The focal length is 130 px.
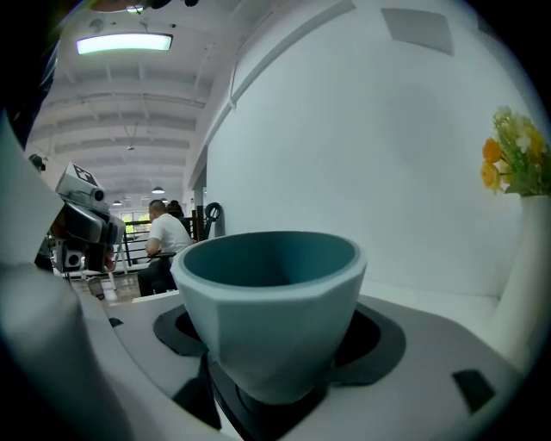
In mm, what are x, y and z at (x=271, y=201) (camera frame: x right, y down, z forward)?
(-21, -109, 681)

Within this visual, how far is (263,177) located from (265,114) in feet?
1.36

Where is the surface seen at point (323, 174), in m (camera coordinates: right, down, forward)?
(0.176, -0.175, 0.449)

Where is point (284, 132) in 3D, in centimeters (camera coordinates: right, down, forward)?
(4.5, -44.3, 56.7)

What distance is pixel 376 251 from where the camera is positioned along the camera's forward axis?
12.92 inches

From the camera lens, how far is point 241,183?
0.92 metres

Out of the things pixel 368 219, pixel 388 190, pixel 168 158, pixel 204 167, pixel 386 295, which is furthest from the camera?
pixel 168 158

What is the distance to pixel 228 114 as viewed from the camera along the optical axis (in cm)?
110.3

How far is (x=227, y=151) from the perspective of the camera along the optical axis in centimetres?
111.0

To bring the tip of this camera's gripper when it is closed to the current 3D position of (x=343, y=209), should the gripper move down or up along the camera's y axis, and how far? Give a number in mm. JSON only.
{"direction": "up", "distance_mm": 93}

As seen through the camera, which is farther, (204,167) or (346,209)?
(204,167)

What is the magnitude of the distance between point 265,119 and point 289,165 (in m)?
0.40

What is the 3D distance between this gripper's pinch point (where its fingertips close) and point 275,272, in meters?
0.02

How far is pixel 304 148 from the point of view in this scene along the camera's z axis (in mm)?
496

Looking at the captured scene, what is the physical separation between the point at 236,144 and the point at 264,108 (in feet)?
1.32

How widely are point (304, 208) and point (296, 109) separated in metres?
0.48

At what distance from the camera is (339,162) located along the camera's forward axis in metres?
0.40

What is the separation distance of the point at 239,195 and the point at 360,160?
31.98 inches

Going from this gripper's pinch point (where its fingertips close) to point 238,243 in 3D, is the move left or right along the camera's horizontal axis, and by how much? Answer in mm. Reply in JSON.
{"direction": "left", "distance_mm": 28}

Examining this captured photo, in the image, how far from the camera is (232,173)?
1044 millimetres

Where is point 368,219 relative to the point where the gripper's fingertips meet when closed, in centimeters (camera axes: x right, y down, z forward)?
(28.8, -6.1, 23.9)

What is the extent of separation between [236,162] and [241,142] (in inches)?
6.38

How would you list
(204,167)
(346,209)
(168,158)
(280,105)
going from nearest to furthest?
(346,209), (280,105), (204,167), (168,158)

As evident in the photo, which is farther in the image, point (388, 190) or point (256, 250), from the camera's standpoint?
point (388, 190)

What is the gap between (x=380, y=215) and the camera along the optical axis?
0.32m

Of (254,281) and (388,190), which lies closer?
(254,281)

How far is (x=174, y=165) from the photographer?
4.16 meters
